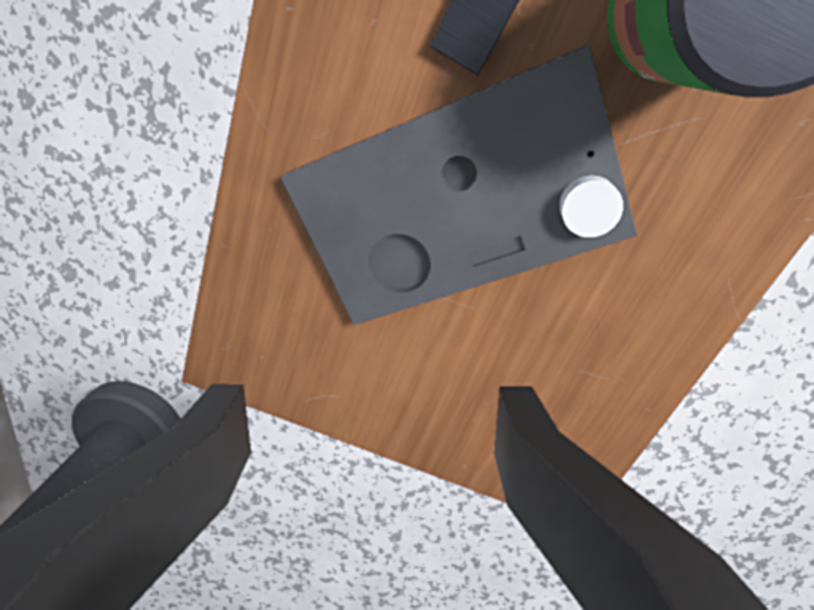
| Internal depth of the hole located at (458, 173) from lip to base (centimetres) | 1.0 |
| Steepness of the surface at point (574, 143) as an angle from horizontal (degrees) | 0 |
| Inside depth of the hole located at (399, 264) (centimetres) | 0.8 |
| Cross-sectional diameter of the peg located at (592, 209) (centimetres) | 3.2 |
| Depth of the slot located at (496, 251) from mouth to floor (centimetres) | 0.4 |
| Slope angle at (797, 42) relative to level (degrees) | 0 |
